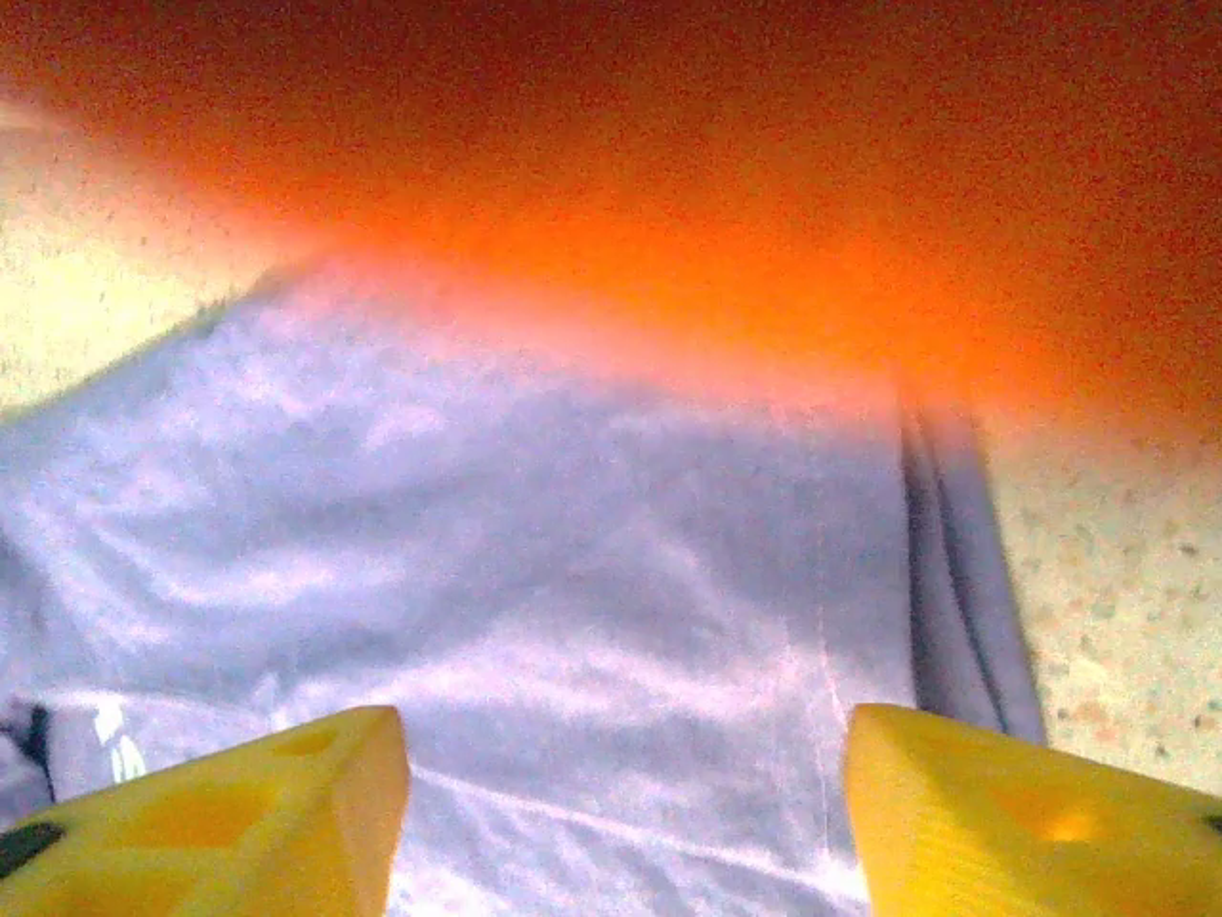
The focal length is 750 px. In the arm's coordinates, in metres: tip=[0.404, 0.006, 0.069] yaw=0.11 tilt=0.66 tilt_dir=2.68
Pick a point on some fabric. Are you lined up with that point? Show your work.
Fabric: at (625, 602)
Where the gripper would land, going straight down: (790, 619)
Error right in the image ≈ -0.038 m
Error up in the image ≈ -0.003 m
Image right, in the arm's axes = (cos(yaw), sin(yaw)) = (cos(0.11), sin(0.11)) = (0.994, 0.110)
Image up, in the arm's axes = (-sin(yaw), cos(yaw)) = (-0.110, 0.994)
Move = error right × image right + error up × image up = -0.038 × (0.994, 0.110) + (-0.003) × (-0.110, 0.994) = (-0.037, -0.007) m
Target = tip + move = (0.404, 0.006) + (-0.037, -0.007) = (0.367, -0.001) m
Length of the move = √((-0.037)² + (-0.007)²) = 0.038 m
Lined up (within 0.02 m)? 0.038 ≥ 0.02, so no
